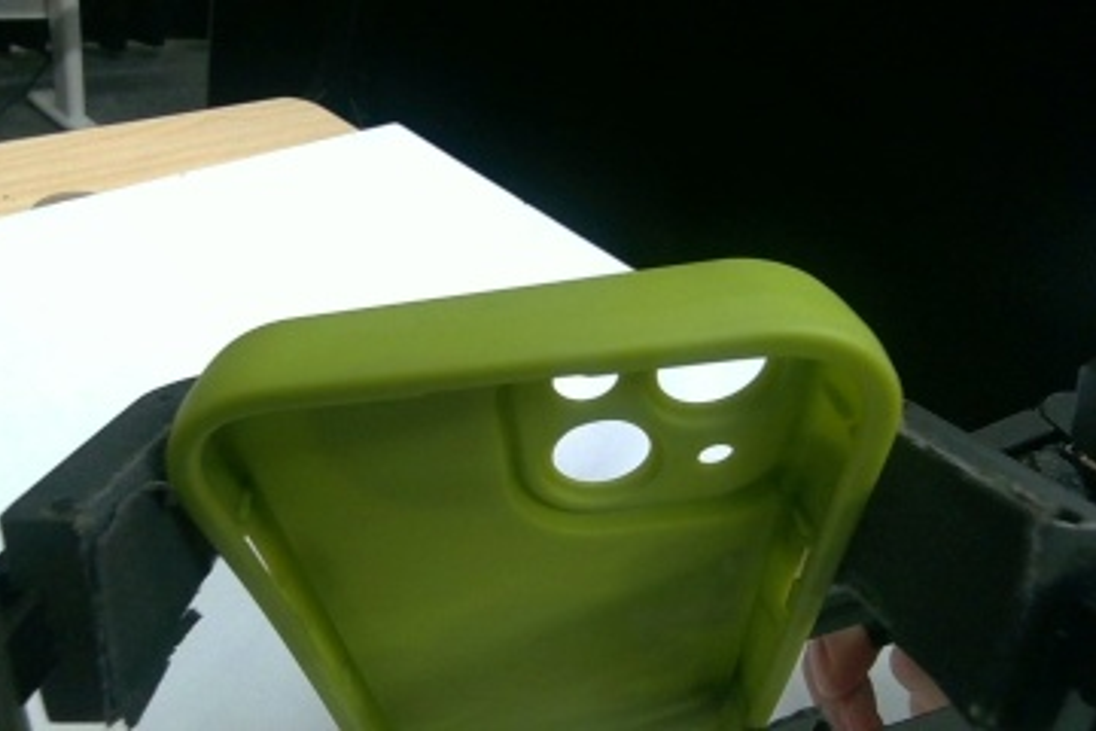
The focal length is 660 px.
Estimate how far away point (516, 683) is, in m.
0.11
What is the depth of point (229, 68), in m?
1.42
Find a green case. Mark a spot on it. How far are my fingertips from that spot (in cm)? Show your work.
Where the fingertips would meet: at (516, 403), depth ≈ 11.2 cm
Green case: at (497, 586), depth ≈ 9.4 cm
Ahead = object depth − fingertip depth = 9.4 − 11.2 = -1.8 cm
Right of the fingertips ≈ -0.4 cm
Down from the fingertips ≈ 2.5 cm
Distance = √(ahead² + right² + down²) = √((-1.8)² + (-0.4)² + 2.5²) = 3.1 cm
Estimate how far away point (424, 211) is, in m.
0.42
